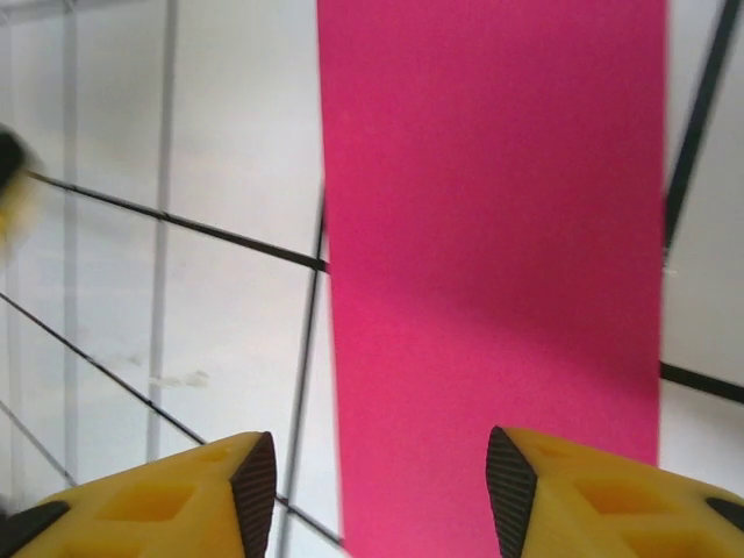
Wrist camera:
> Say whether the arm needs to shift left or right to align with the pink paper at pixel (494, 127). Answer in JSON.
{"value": "right"}
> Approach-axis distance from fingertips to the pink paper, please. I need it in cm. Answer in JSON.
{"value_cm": 5.8}
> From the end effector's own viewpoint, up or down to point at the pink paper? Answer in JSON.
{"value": "up"}
